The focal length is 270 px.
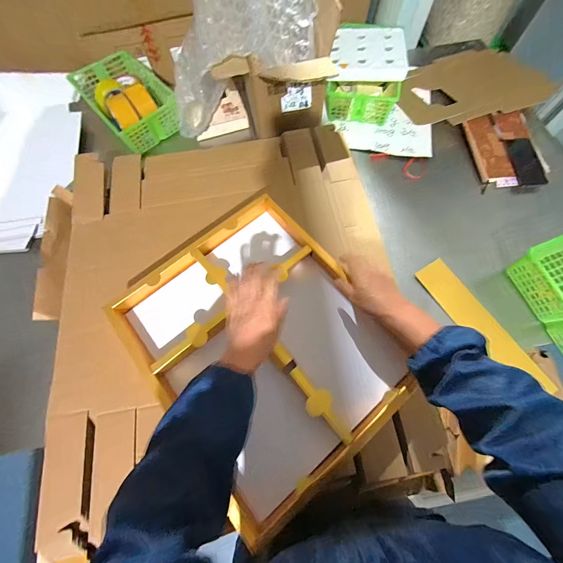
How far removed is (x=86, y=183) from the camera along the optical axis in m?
0.68

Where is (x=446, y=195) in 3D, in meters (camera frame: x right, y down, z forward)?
(0.459, -0.239, 0.760)

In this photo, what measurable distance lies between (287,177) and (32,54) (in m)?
1.36

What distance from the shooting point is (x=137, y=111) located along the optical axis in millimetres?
793

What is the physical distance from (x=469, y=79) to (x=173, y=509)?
3.844 ft

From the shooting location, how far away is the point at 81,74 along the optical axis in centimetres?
85.3

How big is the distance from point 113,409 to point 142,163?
594 mm

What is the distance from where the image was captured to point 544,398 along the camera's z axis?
28.9cm

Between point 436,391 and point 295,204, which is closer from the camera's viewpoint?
point 436,391

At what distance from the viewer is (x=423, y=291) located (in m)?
0.68

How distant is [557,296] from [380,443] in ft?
1.57

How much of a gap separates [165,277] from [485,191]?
850 millimetres

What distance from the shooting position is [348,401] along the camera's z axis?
46.3cm

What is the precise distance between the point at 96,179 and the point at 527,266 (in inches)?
41.10

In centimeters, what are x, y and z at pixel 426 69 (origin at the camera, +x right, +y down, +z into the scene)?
(44.6, -65.1, 84.1)

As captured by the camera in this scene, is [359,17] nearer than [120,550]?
No

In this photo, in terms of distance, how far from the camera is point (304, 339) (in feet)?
1.61

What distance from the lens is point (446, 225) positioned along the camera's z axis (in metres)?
0.75

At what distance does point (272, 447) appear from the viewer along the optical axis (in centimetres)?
47.9

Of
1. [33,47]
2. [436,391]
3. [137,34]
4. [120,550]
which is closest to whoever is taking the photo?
[120,550]

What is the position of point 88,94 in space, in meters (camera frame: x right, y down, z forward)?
(-0.596, -0.577, 0.844)

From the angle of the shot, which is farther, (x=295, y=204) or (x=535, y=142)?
(x=535, y=142)

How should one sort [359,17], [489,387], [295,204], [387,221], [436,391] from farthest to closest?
[359,17], [387,221], [295,204], [436,391], [489,387]
